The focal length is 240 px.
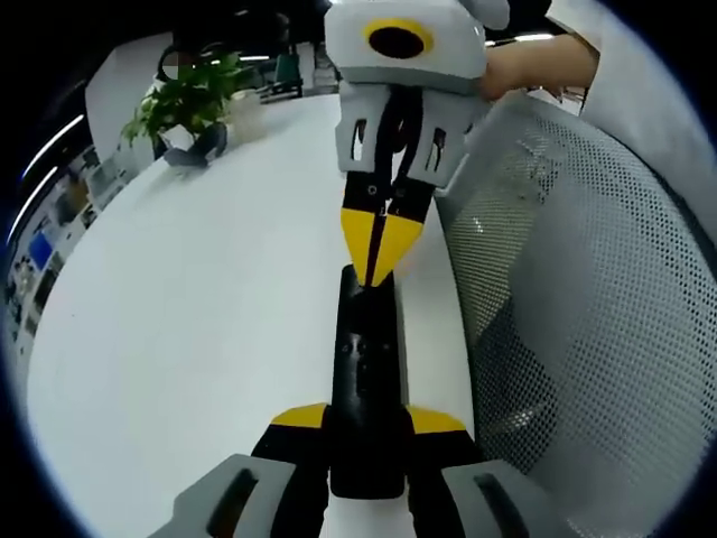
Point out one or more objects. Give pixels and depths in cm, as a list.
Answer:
- white table (201, 313): 16.3 cm

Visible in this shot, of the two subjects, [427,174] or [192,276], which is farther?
[192,276]

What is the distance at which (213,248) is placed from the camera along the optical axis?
21.0 centimetres

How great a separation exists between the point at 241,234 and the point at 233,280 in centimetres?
6.5

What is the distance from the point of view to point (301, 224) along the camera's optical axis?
22.5 centimetres

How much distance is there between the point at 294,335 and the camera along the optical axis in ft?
0.504

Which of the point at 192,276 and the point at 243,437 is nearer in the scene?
the point at 243,437

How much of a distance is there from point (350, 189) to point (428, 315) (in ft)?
0.325

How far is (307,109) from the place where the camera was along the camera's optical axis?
691mm

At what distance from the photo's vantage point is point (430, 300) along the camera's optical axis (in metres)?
0.170

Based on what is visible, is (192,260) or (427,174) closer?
(427,174)

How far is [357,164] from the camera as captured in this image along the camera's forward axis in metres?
0.125

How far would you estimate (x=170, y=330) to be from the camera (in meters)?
0.151

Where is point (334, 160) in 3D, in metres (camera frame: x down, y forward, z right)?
(-0.198, 0.323, -0.055)

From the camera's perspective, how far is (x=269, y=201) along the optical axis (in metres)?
0.257

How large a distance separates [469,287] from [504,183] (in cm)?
10.1

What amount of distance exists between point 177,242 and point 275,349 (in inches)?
8.59

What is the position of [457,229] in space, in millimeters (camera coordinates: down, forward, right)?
(-60, 220, 87)
